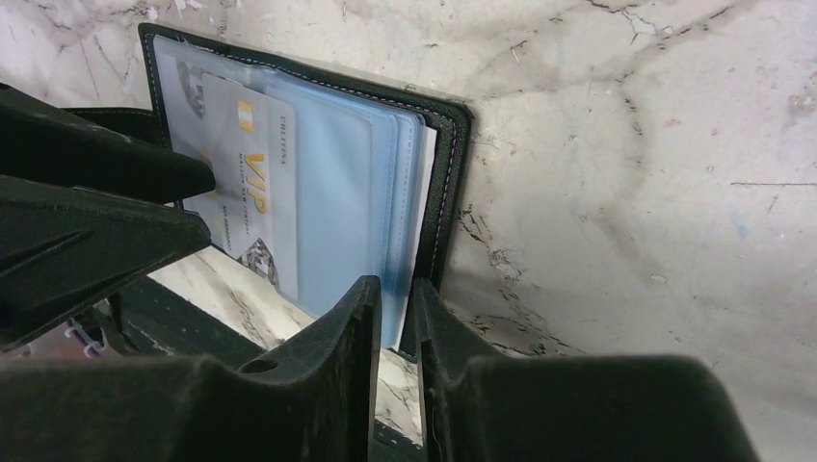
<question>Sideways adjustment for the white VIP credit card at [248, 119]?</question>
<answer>5.6 cm to the left.</answer>
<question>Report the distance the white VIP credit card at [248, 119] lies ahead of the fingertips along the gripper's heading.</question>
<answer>~5.3 cm.</answer>
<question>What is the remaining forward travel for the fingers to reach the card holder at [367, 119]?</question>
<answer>~2.9 cm.</answer>
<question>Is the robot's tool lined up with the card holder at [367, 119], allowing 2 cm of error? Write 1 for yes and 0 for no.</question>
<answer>0</answer>
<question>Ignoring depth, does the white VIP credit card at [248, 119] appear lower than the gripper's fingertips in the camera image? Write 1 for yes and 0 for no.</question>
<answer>0.</answer>
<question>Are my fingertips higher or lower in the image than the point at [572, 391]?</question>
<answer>Higher.</answer>
